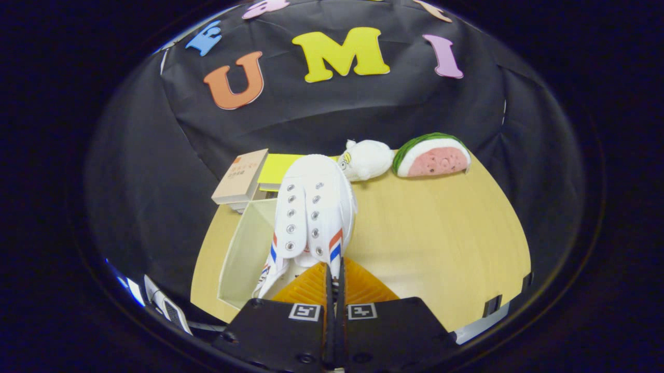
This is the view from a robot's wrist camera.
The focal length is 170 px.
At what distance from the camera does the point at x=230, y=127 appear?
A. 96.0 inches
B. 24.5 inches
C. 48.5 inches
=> B
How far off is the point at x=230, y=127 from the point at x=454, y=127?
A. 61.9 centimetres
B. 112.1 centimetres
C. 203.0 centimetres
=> B
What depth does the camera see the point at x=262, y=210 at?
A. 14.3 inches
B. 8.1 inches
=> A
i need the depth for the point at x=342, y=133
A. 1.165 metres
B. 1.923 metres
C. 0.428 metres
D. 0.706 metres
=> D
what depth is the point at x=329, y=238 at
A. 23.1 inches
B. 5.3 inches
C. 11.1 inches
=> B
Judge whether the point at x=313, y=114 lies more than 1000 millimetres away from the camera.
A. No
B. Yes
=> A
